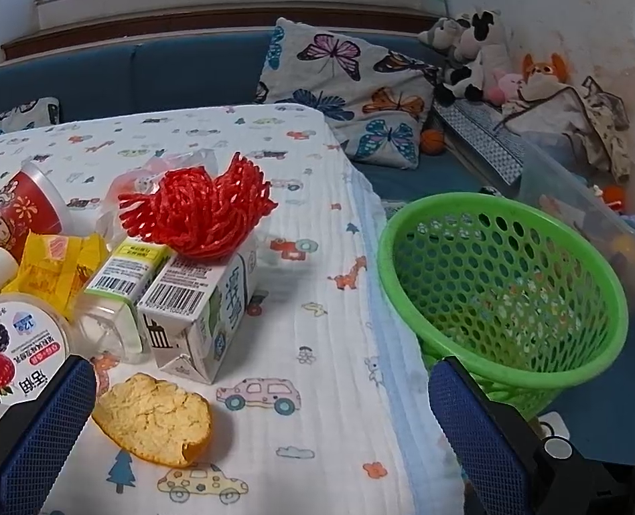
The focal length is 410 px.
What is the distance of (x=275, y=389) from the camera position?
10.28 inches

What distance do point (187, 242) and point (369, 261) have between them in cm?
18.4

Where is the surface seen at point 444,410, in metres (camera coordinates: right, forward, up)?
(0.036, 0.105, -0.042)

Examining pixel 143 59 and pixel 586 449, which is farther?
pixel 143 59

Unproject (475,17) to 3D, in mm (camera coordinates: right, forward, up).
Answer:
(567, 1167, 802)

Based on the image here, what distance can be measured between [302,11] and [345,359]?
162.8cm

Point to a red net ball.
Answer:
(202, 207)

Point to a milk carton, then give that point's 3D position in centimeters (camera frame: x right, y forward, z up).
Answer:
[202, 311], at (-6.5, 22.7, -3.1)

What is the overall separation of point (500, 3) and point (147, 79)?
1.33m

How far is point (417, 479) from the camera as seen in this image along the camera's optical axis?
0.21m

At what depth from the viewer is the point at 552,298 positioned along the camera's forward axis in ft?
1.48

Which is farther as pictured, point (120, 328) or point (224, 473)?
point (120, 328)

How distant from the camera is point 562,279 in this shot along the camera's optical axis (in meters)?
0.43

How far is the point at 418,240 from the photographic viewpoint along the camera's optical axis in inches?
18.03

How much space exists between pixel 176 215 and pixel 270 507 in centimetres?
17.6

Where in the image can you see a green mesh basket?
(504, 294)

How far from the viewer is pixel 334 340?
0.976ft

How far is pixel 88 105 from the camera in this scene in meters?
1.28

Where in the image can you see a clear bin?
(601, 213)

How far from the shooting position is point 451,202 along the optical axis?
46.0 cm

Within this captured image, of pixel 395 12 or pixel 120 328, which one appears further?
pixel 395 12
